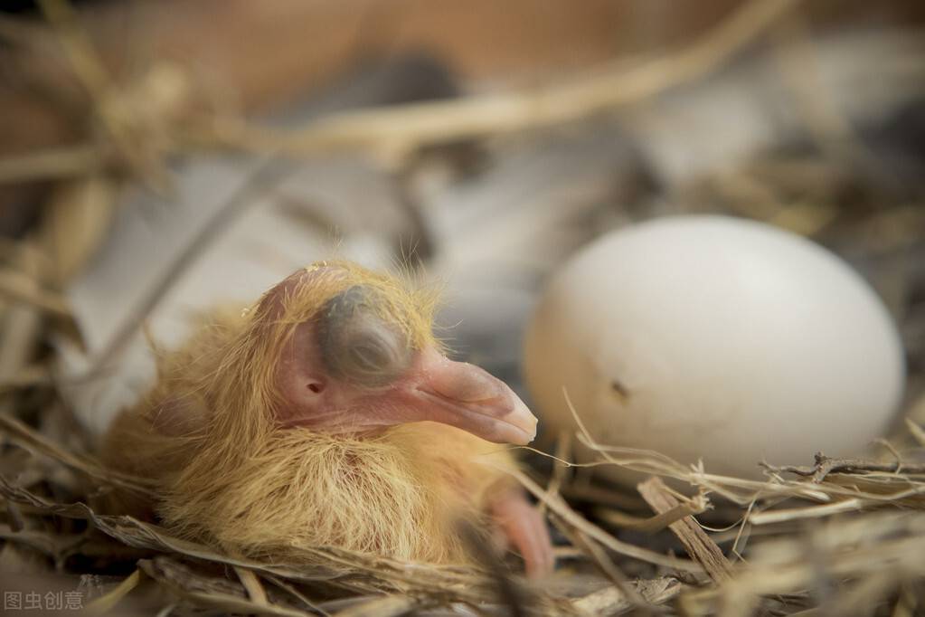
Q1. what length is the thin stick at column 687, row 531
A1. 1.2 centimeters

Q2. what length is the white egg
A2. 4.0 centimeters

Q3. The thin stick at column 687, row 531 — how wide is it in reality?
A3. 0.2 centimeters

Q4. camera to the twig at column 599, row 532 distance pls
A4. 12.2 centimeters

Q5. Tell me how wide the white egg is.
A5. 2.7 centimeters

